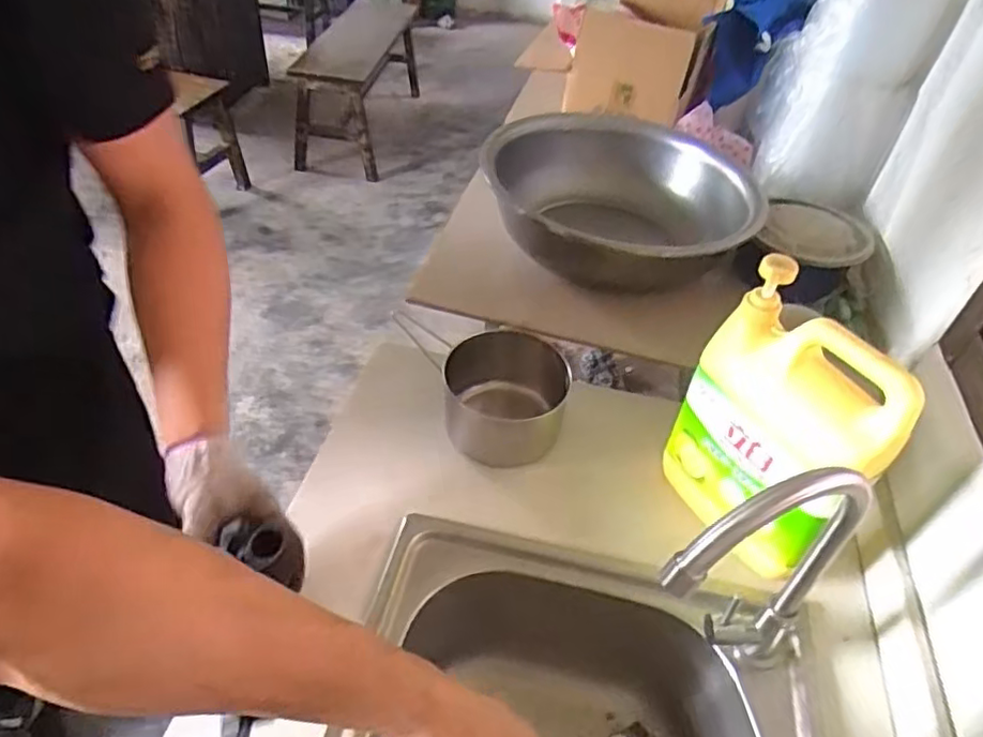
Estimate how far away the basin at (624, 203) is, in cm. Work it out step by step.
Edges: (487, 182), (768, 203)
Physical size: about 41.1 cm
Size in pixels = sqrt((768 - 487)^2 + (203 - 182)^2) = 282 px
Focal length: about 660 px
Distance from the camera = focal length * physical size / size in pixels = 660 * 41.1 / 282 = 96.2 cm
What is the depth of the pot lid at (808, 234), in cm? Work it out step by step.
Edges: (764, 225), (874, 250)
Physical size: about 15.7 cm
Size in pixels = sqrt((874 - 764)^2 + (250 - 225)^2) = 113 px
Distance from the camera = focal length * physical size / size in pixels = 660 * 15.7 / 113 = 91.7 cm
